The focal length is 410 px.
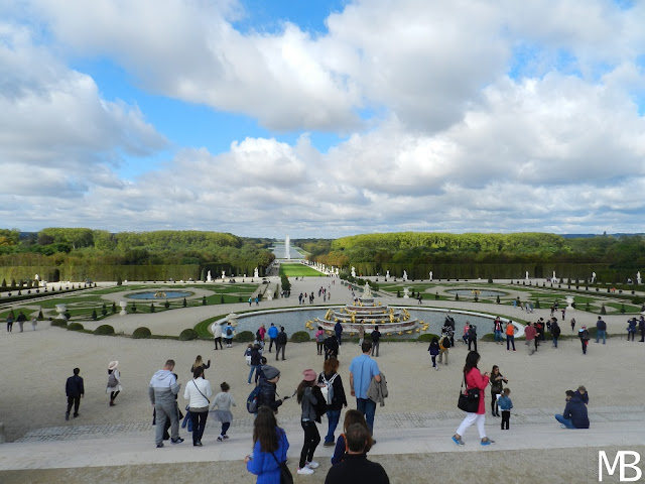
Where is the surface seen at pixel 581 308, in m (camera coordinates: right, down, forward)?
(23.43, 5.98, 36.84)

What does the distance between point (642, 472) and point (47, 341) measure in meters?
25.9

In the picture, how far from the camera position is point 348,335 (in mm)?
25203

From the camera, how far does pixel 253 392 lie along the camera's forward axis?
7.23 m

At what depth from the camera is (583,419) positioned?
346 inches

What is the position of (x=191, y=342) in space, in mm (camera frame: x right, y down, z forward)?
(-6999, 5377, 21797)

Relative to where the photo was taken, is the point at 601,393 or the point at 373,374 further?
the point at 601,393

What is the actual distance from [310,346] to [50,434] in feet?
40.6

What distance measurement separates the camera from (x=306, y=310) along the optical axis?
1451 inches

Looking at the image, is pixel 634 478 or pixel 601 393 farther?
pixel 601 393

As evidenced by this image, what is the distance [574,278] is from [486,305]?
50539mm

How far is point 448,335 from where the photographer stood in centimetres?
1902

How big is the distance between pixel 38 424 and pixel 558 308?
37.5 m

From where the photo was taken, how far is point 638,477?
631 cm

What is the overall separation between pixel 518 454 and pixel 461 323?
927 inches

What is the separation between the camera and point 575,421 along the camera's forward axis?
8812mm

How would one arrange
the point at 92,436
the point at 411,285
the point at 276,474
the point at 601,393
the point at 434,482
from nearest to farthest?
the point at 276,474
the point at 434,482
the point at 92,436
the point at 601,393
the point at 411,285

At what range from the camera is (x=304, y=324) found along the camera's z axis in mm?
30172

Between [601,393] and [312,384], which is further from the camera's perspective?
[601,393]

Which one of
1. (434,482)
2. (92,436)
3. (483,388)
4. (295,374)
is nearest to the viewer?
(434,482)

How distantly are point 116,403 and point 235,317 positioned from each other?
62.0 ft

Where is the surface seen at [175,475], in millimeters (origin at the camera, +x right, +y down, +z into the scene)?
(-2300, 3659, 6375)

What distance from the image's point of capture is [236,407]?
38.0 feet
